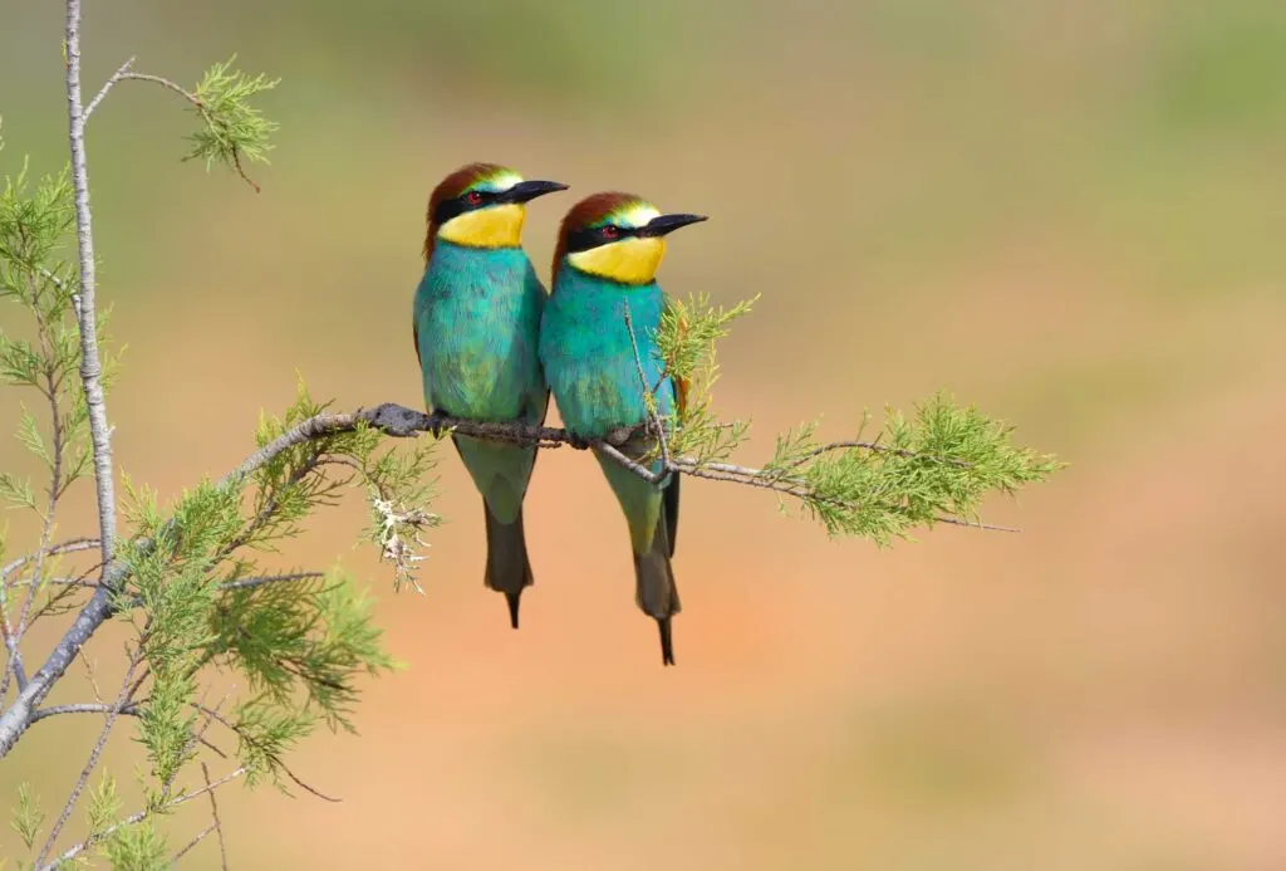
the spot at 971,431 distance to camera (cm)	104
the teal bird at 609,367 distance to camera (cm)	127
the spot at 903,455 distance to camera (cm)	105
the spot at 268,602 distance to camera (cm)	108
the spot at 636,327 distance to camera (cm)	131
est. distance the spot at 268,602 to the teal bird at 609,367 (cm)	26
